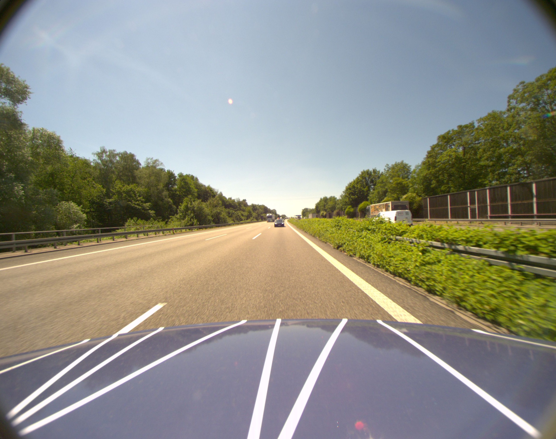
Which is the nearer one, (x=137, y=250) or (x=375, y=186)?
(x=137, y=250)

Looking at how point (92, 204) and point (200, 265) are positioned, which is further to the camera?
point (92, 204)

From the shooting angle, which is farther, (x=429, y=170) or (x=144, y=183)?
(x=144, y=183)

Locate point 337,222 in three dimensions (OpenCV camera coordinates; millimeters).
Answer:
(4498, 79, 14950)

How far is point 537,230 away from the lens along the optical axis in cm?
1579

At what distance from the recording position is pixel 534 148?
20.0 metres

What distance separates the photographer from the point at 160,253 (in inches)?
402

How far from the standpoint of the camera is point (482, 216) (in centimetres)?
2348

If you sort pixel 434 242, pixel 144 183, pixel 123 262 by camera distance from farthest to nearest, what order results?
pixel 144 183 → pixel 123 262 → pixel 434 242

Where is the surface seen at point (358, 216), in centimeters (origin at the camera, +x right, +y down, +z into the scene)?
(2576, -164, 6359)

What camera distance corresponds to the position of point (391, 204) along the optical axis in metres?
28.0

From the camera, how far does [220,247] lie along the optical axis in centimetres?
1176

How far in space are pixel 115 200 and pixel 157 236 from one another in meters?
33.2

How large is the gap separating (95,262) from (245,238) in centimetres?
964

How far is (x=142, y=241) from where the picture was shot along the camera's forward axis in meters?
15.9

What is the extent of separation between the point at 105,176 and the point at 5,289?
2234 inches

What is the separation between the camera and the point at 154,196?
52.2 meters

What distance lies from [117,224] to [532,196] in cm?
6656

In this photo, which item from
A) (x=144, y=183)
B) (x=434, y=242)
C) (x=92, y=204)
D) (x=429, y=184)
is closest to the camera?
(x=434, y=242)

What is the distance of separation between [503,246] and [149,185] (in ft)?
209

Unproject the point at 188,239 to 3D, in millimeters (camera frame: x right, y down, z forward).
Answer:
(-7715, 1516, 16527)

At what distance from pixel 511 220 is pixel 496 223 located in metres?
2.90

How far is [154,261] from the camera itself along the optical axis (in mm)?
8225
